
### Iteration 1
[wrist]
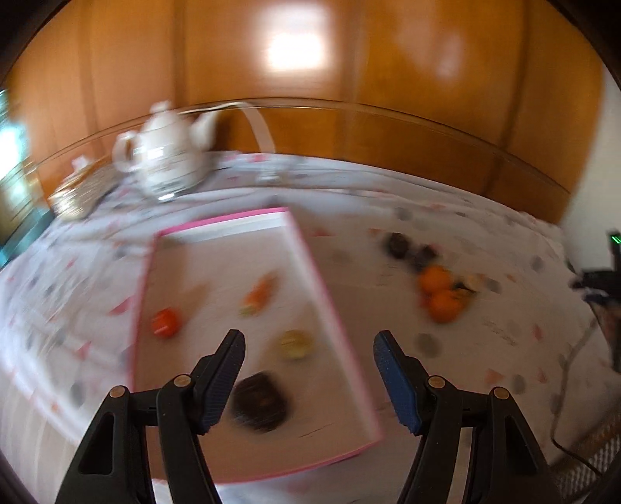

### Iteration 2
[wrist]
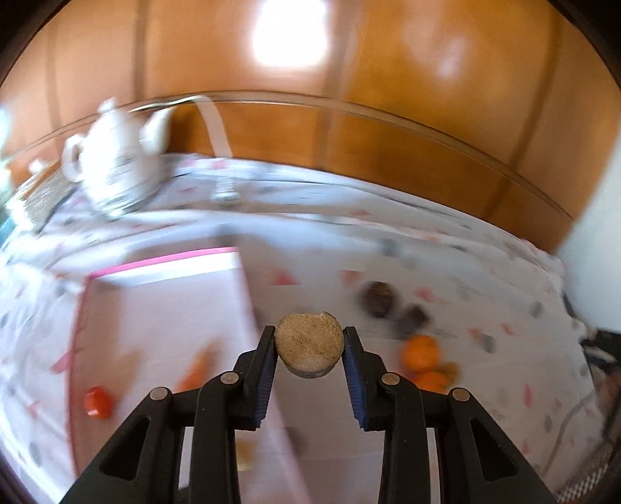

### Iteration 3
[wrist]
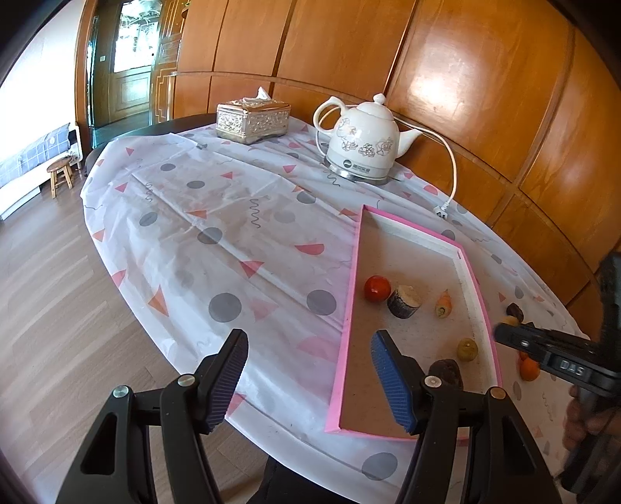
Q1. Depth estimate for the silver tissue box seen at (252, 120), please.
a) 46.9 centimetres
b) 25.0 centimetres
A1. a) 46.9 centimetres

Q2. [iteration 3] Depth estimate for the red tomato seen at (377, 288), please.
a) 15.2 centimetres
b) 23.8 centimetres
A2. b) 23.8 centimetres

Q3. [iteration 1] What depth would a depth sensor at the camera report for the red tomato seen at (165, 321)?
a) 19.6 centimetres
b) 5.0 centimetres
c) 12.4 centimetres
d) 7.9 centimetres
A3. a) 19.6 centimetres

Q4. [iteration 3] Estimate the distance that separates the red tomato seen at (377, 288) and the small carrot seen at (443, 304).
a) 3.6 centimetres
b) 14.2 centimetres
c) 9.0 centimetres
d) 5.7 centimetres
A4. c) 9.0 centimetres

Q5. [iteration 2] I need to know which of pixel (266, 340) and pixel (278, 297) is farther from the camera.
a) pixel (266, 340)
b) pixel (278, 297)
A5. b) pixel (278, 297)

